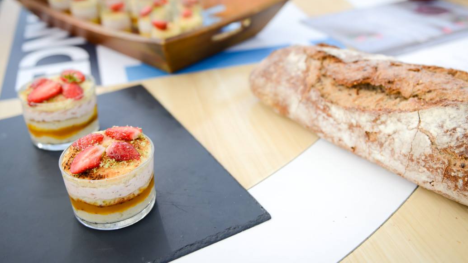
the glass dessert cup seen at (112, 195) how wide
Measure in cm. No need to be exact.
About 7 centimetres.
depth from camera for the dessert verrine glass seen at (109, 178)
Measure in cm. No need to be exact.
About 52 centimetres.
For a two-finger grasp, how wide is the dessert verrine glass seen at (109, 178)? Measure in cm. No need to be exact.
About 8 centimetres.
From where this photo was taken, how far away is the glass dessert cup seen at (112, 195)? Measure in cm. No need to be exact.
About 53 centimetres.
